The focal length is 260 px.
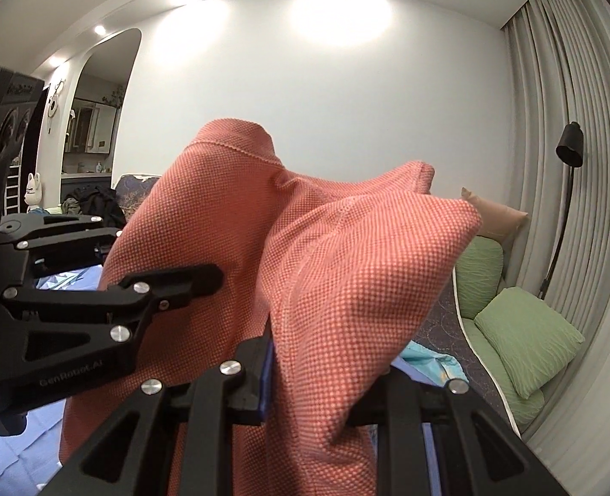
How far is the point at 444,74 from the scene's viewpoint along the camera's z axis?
1120mm

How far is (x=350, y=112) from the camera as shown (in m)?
1.256

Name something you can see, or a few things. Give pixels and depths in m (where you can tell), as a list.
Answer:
- tan cushion (499,214): 1.025 m
- black floor lamp (567,150)

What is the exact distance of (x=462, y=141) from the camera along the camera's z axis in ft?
3.867

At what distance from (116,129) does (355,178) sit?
3.843m

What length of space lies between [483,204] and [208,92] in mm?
1668

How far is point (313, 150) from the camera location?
1.316m

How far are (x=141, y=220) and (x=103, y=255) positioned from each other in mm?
46

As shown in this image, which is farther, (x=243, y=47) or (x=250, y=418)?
(x=243, y=47)

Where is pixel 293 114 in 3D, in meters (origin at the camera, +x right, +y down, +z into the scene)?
(-0.059, -0.723, 1.303)

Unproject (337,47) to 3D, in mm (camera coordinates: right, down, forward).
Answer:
(193, -1165, 1195)

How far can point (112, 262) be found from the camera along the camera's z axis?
10.1 cm

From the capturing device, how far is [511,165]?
3.717ft

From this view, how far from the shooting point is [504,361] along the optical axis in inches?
26.16

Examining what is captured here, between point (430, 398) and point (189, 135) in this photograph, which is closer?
point (430, 398)

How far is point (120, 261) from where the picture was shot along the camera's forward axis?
0.334ft

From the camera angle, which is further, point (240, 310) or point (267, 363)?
point (240, 310)

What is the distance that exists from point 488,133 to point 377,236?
1.602 m
